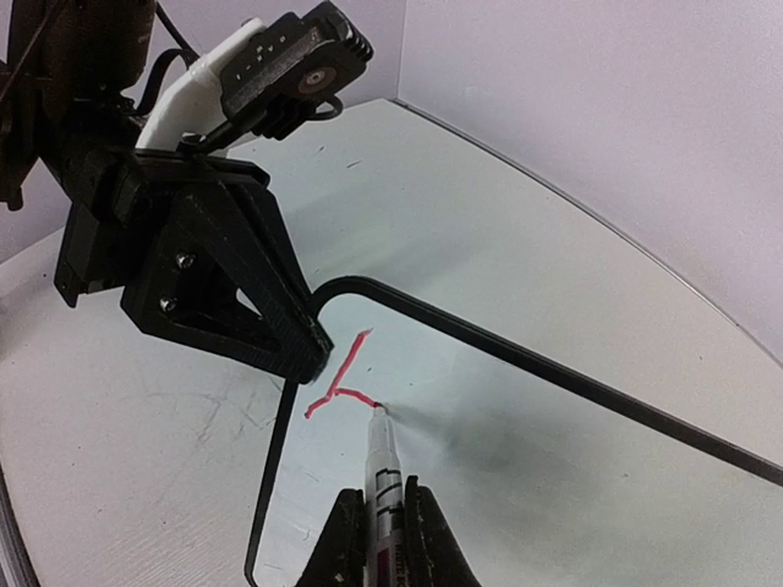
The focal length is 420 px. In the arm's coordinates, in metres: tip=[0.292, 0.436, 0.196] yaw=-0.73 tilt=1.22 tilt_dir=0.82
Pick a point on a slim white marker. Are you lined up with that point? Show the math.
Slim white marker: at (384, 471)
Spot straight below the gripper: (367, 574)
Offset right in the image ~ -0.002 m
Offset up in the image ~ 0.009 m
Image right, in the arm's axes = (cos(yaw), sin(yaw)) = (cos(-0.73), sin(-0.73)) = (0.745, -0.667)
Image up, in the arm's axes = (-sin(yaw), cos(yaw)) = (0.667, 0.745)
Move = offset right * image right + offset up * image up = -0.002 * (0.745, -0.667) + 0.009 * (0.667, 0.745) = (0.005, 0.008) m
Goal = tip + move = (0.292, 0.436) + (0.005, 0.008) = (0.297, 0.444) m
Length of the move = sqrt(0.005**2 + 0.008**2) = 0.009 m
Lined up (within 0.02 m)? 0.009 < 0.02, so yes
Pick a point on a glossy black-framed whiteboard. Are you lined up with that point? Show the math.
Glossy black-framed whiteboard: at (526, 453)
Spot straight below the gripper: (367, 574)
Offset right in the image ~ 0.047 m
Offset up in the image ~ 0.022 m
Image right, in the arm's axes = (cos(yaw), sin(yaw)) = (cos(-0.73), sin(-0.73)) = (0.745, -0.667)
Image up, in the arm's axes = (-sin(yaw), cos(yaw)) = (0.667, 0.745)
Move = offset right * image right + offset up * image up = 0.047 * (0.745, -0.667) + 0.022 * (0.667, 0.745) = (0.050, -0.015) m
Goal = tip + move = (0.292, 0.436) + (0.050, -0.015) = (0.342, 0.421) m
Length of the move = sqrt(0.050**2 + (-0.015)**2) = 0.052 m
Lined up (within 0.02 m)? 0.052 >= 0.02, so no
